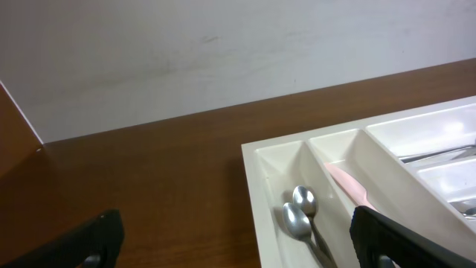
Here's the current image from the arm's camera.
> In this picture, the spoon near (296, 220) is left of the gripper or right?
right
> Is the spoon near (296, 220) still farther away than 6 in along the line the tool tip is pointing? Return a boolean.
false
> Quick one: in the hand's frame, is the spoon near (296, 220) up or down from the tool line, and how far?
5.2 in down
